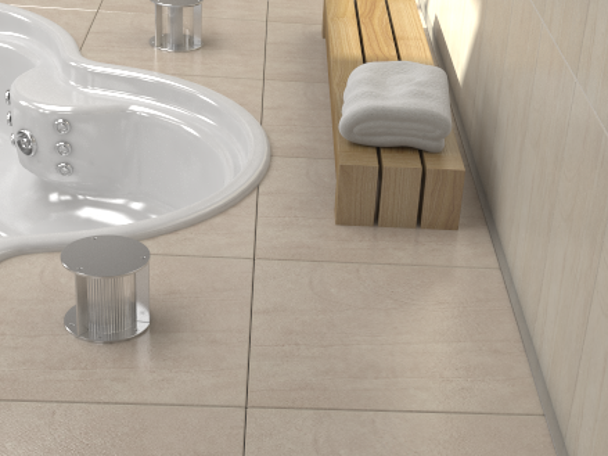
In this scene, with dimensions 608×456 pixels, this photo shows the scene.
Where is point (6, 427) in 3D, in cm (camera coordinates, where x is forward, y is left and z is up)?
(190, 45, -31)

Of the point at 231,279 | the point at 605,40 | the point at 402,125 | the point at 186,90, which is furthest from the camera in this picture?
the point at 186,90

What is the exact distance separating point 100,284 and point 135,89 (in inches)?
48.9

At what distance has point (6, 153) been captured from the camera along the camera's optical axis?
12.1 ft

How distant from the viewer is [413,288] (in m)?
2.35

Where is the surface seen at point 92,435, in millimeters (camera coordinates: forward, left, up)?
(1895, 322, -318)

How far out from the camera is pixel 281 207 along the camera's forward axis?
8.65 feet

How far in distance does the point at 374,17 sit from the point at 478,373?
5.09 ft

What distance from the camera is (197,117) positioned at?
317 centimetres

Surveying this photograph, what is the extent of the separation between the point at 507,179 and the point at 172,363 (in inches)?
32.7

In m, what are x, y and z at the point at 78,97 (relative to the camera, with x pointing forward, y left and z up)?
(3.25, 0.58, 0.33)

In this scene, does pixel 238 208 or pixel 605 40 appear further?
pixel 238 208

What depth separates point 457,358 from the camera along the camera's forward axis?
2137 mm

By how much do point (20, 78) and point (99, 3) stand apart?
55cm

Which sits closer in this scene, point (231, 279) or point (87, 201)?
point (231, 279)

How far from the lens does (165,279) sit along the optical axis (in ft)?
7.66

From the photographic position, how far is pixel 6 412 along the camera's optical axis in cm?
194

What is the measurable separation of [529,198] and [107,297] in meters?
0.79

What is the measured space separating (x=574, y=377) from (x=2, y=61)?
229 cm

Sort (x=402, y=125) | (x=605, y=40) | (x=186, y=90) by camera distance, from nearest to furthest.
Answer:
(x=605, y=40) → (x=402, y=125) → (x=186, y=90)

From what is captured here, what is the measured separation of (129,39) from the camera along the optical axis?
3.53m

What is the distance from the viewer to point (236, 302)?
89.4 inches
